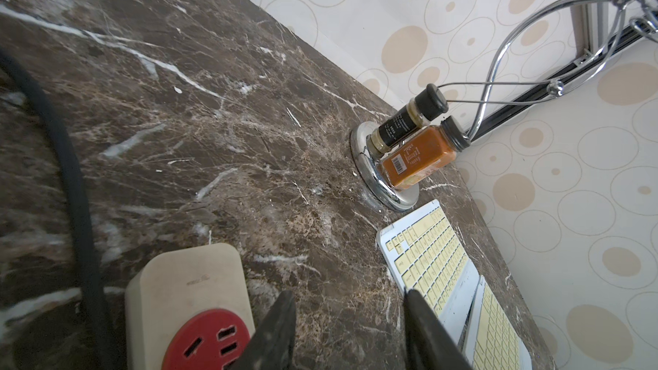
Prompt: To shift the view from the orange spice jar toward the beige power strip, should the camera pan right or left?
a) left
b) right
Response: a

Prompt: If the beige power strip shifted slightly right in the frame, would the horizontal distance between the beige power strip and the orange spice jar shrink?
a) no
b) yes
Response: b

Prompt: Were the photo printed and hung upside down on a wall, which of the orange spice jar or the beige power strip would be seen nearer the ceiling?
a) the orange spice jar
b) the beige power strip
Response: b

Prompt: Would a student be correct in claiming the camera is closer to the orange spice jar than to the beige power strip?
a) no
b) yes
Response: a

